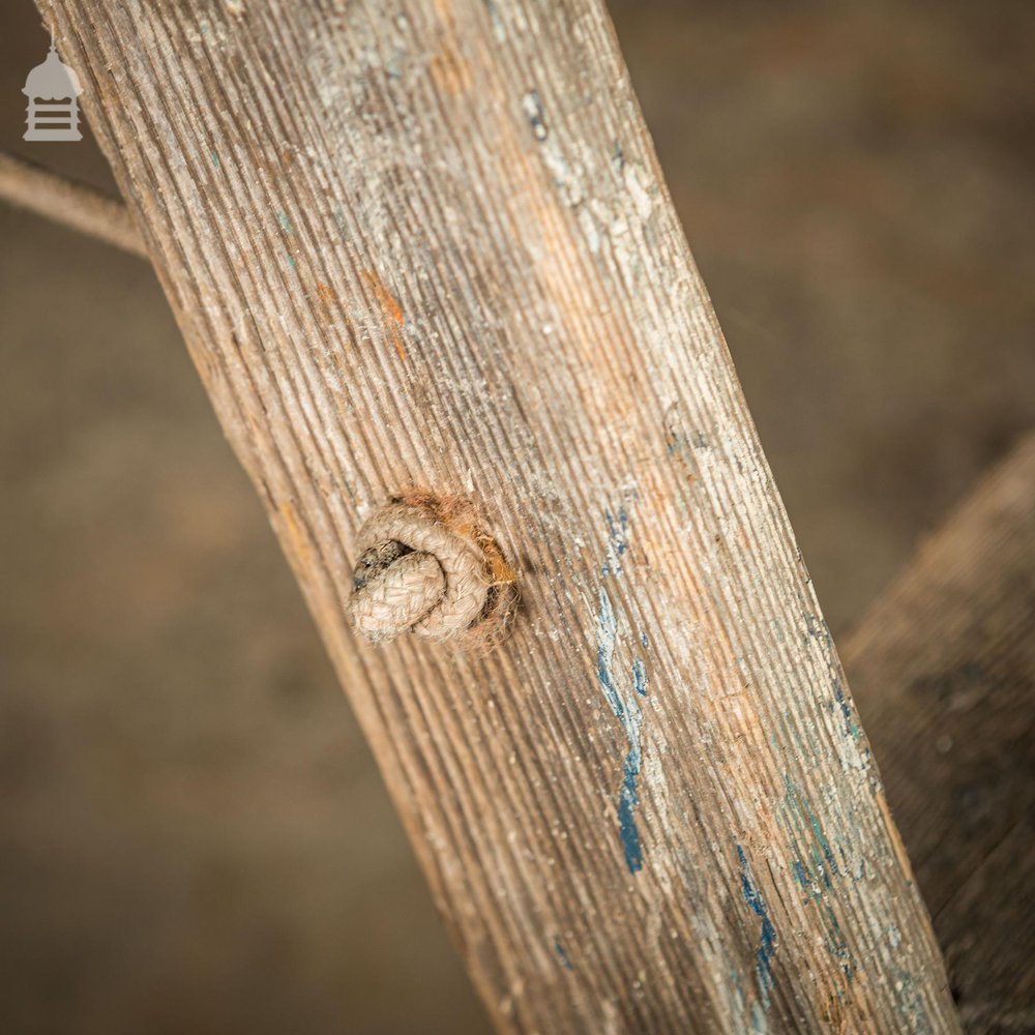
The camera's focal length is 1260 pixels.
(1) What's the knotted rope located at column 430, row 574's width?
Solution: 23 millimeters
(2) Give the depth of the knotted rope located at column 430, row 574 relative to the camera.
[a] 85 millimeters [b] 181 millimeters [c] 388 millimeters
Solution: [b]
